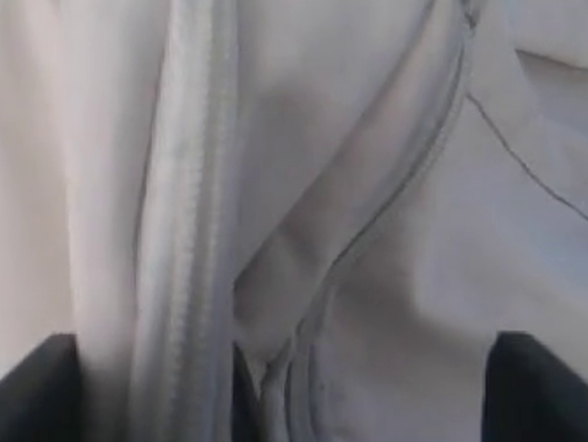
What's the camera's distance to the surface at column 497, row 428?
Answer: The surface at column 497, row 428 sits 11.6 cm from the camera.
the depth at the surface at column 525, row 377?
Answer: The surface at column 525, row 377 appears at a camera distance of 10.4 cm.
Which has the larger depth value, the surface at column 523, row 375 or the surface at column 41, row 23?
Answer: Between the surface at column 41, row 23 and the surface at column 523, row 375, the one that lies farther from the camera is the surface at column 41, row 23.
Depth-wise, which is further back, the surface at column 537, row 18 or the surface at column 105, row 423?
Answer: Of the pair the surface at column 537, row 18 and the surface at column 105, row 423, the one farther out is the surface at column 537, row 18.
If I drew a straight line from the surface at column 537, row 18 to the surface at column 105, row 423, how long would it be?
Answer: The surface at column 105, row 423 lies at a distance from the surface at column 537, row 18 of about 27.2 cm.
